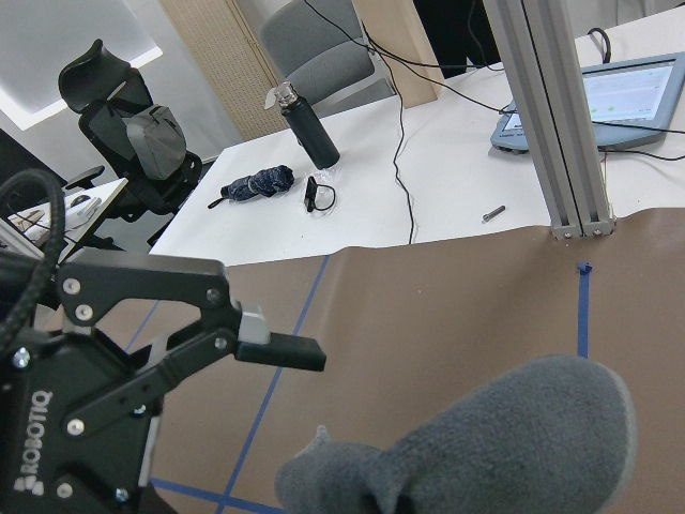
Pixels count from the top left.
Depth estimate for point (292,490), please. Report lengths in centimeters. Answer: 19.5cm.
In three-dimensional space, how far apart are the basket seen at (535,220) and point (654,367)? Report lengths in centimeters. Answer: Basket not visible.
